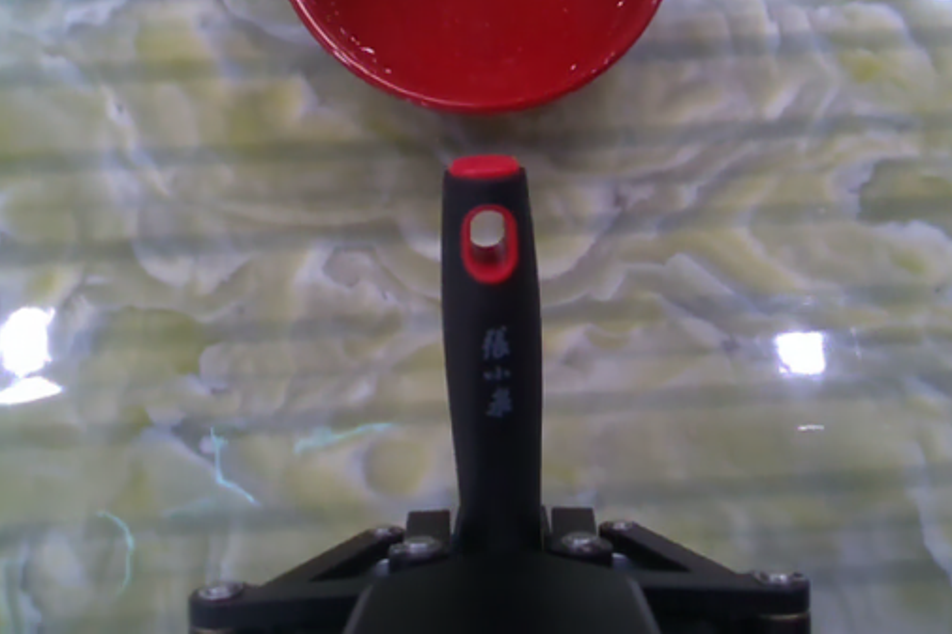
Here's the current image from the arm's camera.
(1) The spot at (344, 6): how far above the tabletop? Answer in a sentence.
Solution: It's 2.3 centimeters up.
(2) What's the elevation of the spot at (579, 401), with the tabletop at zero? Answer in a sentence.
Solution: Its height is 0.0 centimeters.
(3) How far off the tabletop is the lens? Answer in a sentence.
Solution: The camera is at 37.5 centimeters.
